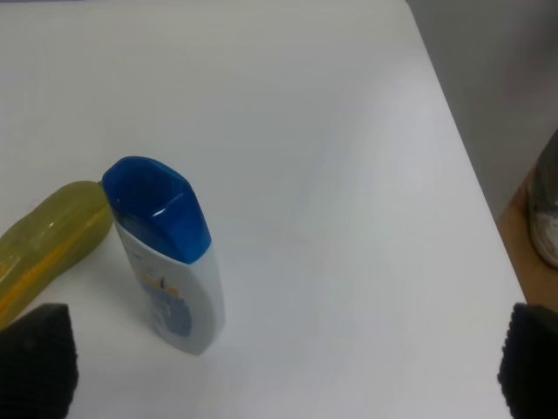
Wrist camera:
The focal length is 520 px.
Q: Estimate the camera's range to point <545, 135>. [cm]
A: 102.4cm.
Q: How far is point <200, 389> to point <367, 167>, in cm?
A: 24.2cm.
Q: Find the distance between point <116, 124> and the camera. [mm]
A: 508mm.
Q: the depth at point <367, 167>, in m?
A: 0.478m.
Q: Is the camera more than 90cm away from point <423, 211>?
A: Nope.
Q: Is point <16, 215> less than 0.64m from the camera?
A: Yep.
